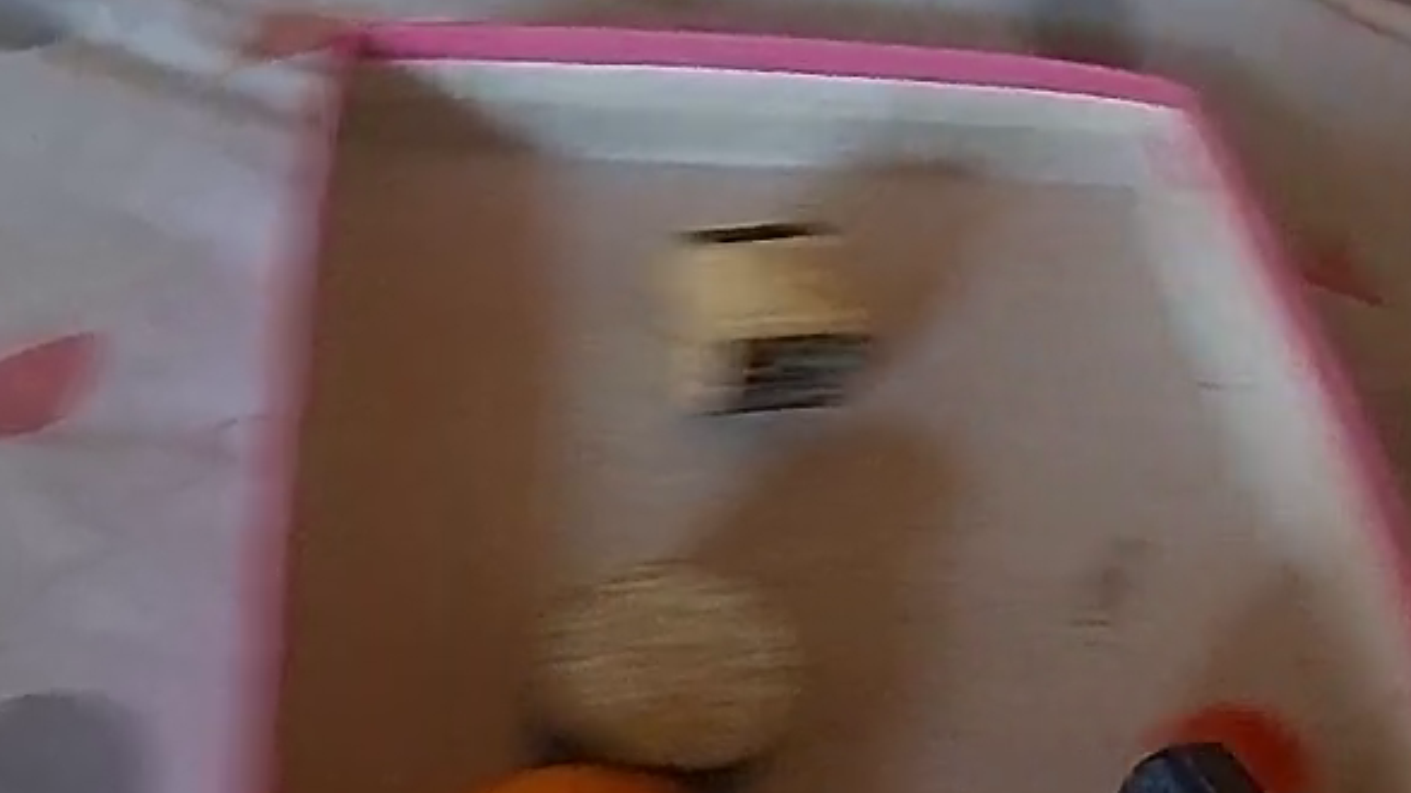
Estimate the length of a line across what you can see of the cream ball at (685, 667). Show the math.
Physical span ≈ 3.5 cm
Edges: (551, 646), (803, 686)
Span in the image = √((803 - 551)² + (686 - 646)²) = 255 px
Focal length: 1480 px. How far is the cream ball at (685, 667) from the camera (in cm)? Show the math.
Depth = focal length · physical span / span in the image = 1480 · 3.5 / 255 = 20.3 cm
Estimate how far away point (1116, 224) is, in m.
0.301
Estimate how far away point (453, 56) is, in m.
0.290
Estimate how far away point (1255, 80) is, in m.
0.342
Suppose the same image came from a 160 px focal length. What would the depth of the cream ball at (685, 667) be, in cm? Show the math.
Depth = focal length · physical span / span in the image = 160 · 3.5 / 255 = 2.2 cm
